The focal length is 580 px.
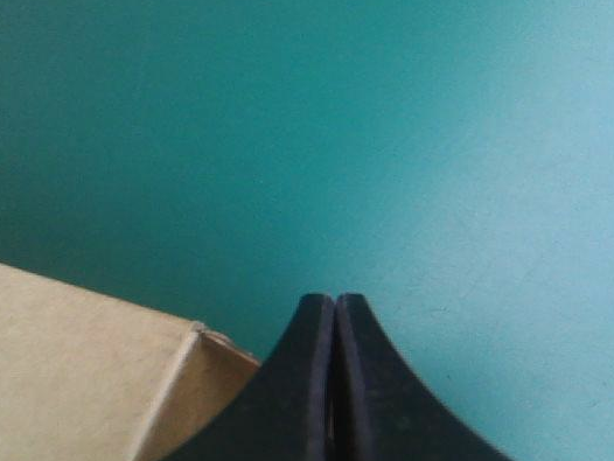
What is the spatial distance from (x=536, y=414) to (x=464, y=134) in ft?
0.520

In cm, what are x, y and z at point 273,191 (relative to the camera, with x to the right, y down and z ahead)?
(-2.1, -2.5, 36.7)

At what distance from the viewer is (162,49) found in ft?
1.347

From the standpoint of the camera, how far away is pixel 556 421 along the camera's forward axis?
11.81 inches

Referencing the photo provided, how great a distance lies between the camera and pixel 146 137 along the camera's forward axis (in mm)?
398

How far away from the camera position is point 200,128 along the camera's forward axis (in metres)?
0.389

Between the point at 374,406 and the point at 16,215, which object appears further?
the point at 16,215

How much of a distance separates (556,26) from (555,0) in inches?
0.70

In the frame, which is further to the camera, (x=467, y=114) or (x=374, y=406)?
(x=467, y=114)

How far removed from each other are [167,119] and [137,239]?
85mm

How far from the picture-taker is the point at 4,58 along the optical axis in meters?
0.445

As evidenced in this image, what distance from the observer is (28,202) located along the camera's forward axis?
1.341 feet

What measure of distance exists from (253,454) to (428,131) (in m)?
0.304

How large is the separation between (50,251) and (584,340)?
331mm

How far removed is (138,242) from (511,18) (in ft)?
0.912

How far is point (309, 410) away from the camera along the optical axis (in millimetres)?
79

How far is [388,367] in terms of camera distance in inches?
3.58

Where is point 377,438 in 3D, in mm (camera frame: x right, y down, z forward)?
(9, 25, 72)

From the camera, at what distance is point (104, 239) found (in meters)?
0.390

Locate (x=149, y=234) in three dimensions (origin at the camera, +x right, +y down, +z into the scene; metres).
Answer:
(-0.102, 0.002, 0.382)
